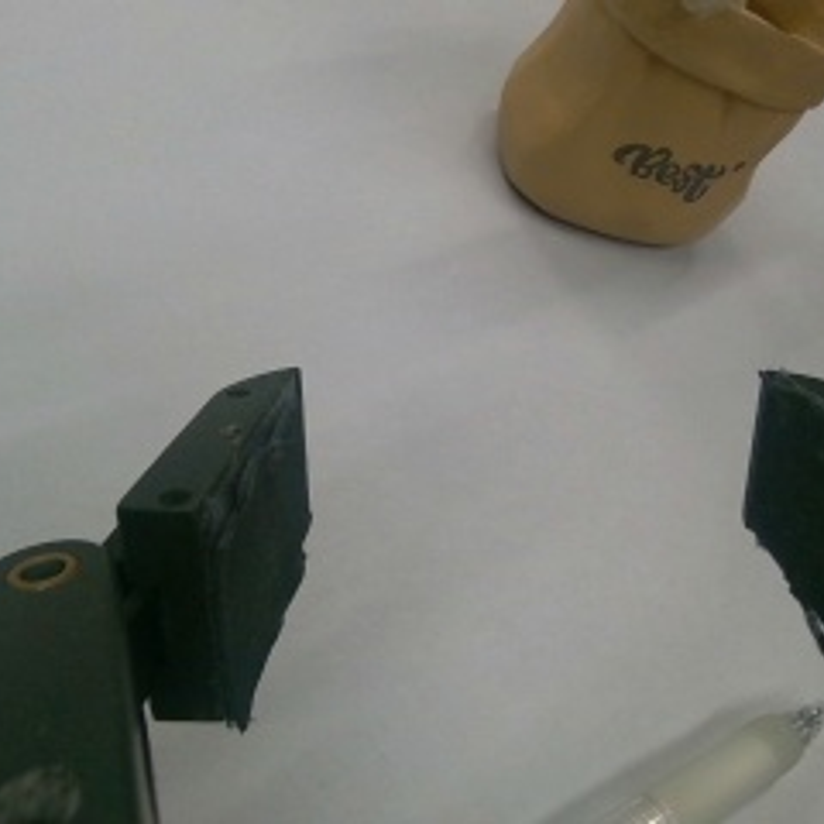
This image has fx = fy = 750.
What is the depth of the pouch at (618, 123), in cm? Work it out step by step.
Real span ~ 8.5 cm
Edge pixels: (499, 123), (794, 123)
Span in pixels = 794 - 499 = 295 px
Depth = focal length * real span / span in pixels = 750 * 8.5 / 295 = 21.6 cm
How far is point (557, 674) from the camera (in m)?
0.156
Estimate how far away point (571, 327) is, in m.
0.215
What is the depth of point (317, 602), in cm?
14.7
